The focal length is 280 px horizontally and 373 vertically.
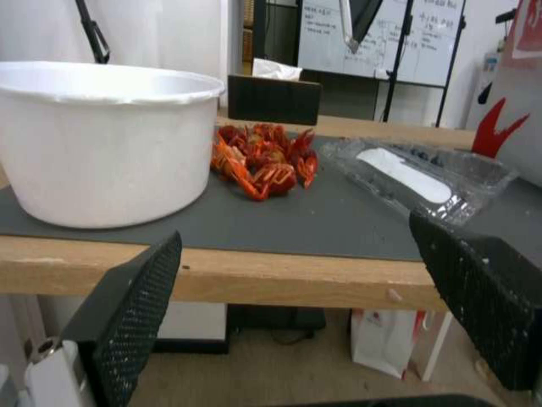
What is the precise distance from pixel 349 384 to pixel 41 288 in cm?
110.5

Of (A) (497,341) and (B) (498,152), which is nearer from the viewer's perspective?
(A) (497,341)

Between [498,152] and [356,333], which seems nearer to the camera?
[498,152]

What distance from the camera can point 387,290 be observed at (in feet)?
0.735

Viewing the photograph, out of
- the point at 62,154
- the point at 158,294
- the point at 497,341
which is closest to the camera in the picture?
the point at 497,341

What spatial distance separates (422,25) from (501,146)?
224.2cm

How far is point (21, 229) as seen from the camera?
0.228 metres

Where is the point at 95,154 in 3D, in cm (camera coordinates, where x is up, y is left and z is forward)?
(3.0, 13.7, 21.0)

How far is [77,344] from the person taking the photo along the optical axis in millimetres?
64

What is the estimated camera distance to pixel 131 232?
0.800 feet

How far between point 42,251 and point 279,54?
2.596 meters

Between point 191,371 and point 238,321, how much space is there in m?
0.240

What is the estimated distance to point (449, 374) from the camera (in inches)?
45.14

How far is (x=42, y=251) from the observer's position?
0.693ft

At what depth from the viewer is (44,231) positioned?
0.757 ft

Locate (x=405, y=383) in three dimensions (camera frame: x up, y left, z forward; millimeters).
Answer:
(-542, -542, 1096)

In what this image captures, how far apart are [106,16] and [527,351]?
0.924 metres

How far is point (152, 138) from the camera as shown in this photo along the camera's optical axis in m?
0.226

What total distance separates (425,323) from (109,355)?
4.094 ft

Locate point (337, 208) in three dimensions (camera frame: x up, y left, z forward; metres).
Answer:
(-0.003, -0.077, 0.320)

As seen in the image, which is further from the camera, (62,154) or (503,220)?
(503,220)

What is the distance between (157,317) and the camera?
9.6 cm

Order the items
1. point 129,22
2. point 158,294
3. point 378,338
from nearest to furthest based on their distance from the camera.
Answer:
point 158,294, point 129,22, point 378,338
